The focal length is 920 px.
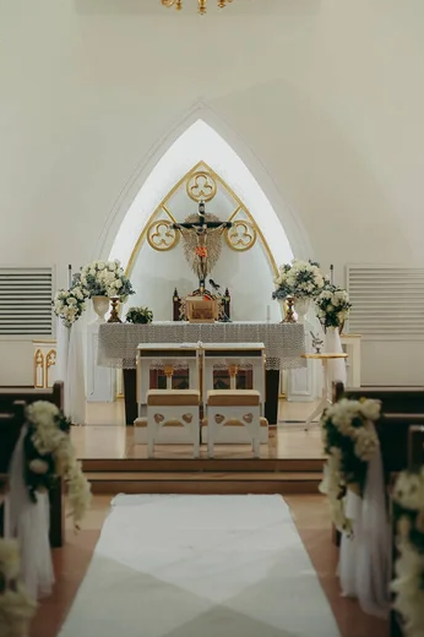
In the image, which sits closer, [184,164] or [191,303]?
[191,303]

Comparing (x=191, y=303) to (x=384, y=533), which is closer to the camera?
(x=384, y=533)

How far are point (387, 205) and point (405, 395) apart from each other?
250 inches

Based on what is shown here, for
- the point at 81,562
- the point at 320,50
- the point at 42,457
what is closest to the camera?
the point at 42,457

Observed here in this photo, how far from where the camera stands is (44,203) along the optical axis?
11.8 metres

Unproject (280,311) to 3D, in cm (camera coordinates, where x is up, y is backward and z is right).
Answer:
(9, -1223, 90)

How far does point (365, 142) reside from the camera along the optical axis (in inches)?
462

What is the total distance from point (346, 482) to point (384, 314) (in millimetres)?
7758

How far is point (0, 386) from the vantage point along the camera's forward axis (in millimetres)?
11809

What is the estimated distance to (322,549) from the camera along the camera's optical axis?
5.53 meters

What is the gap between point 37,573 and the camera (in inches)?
186

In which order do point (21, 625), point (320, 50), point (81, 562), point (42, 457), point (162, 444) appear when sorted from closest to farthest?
point (21, 625) < point (42, 457) < point (81, 562) < point (162, 444) < point (320, 50)

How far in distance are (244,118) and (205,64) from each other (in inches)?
33.2

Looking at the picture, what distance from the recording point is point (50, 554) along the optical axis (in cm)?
525

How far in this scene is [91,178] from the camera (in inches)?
462

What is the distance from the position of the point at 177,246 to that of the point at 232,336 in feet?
11.5

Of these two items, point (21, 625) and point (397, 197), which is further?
point (397, 197)

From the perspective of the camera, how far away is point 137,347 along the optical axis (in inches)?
337

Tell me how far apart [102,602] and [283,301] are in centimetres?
597

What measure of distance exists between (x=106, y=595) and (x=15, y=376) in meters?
7.53

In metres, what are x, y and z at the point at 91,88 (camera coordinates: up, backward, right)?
(2.92, -11.66, -1.54)

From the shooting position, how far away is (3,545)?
302 cm

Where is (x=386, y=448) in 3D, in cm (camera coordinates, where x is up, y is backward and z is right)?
(-69, -486, 92)
